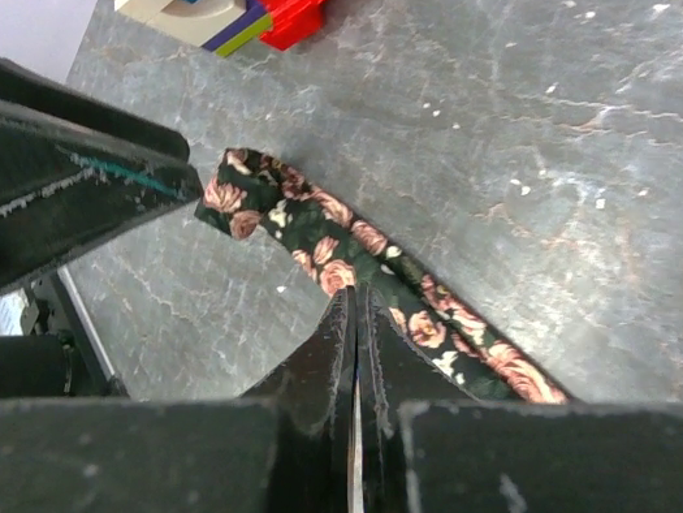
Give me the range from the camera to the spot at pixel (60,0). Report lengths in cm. The spot at pixel (60,0) sits about 56.3 centimetres away.
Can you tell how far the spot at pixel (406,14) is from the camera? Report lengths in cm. The depth is 28.1 centimetres.
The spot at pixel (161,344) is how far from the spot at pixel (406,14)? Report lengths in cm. 26.9 centimetres or so.
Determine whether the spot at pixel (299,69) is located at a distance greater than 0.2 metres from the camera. Yes
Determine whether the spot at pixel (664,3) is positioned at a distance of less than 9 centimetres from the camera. No
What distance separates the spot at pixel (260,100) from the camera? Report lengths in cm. It's roughly 35.0 centimetres from the lens.
